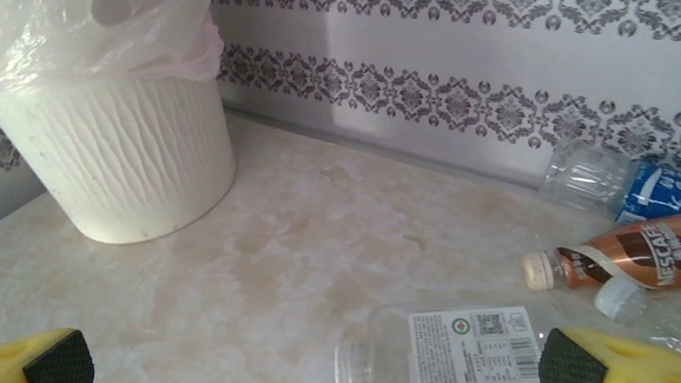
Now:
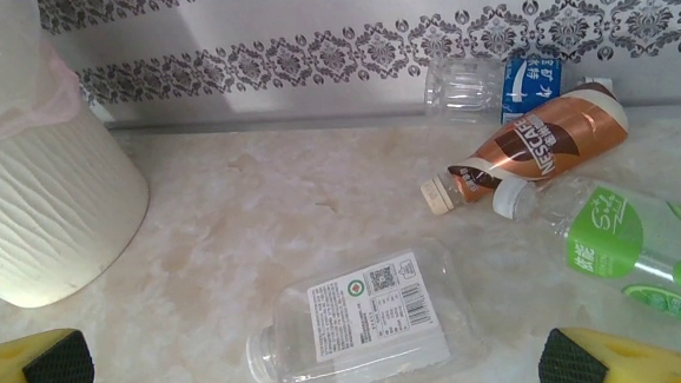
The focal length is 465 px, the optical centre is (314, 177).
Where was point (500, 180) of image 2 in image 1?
[610, 277]
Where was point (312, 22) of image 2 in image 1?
[452, 67]
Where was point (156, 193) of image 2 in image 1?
[242, 175]
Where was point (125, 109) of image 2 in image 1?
[229, 88]
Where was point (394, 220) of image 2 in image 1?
[482, 278]
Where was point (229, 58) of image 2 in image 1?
[354, 74]
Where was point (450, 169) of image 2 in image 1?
[560, 249]
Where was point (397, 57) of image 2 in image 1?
[523, 124]
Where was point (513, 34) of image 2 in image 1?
[653, 139]
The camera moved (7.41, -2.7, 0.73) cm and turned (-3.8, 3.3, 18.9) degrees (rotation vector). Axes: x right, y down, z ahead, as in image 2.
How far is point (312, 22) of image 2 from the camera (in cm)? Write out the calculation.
Match in image 1: (452, 67)
Lens distortion: small
With the camera's turn undone = (452, 67) rotated by (3.8, -3.3, -18.9) degrees = (378, 1)
Disparity in x = 378 - 312 = 66 px
Pixels from centre = 378 - 314 = 64 px
Depth = (focal length × move right - pixels from centre × move ahead) / disparity = (465 × 7.41 - 64 × 0.73) / 66 = (3445.65 - 46.72) / 66 = 3398.93 / 66 = 51.5 cm
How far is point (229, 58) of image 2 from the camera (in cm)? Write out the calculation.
Match in image 1: (354, 74)
Lens distortion: small
With the camera's turn undone = (354, 74) rotated by (3.8, -3.3, -18.9) degrees = (287, 39)
Disparity in x = 287 - 229 = 58 px
Pixels from centre = 287 - 314 = -27 px
Depth = (focal length × move right - pixels from centre × move ahead) / disparity = (465 × 7.41 - (-27) × 0.73) / 58 = (3445.65 - (-19.71)) / 58 = 3465.36 / 58 = 59.7 cm
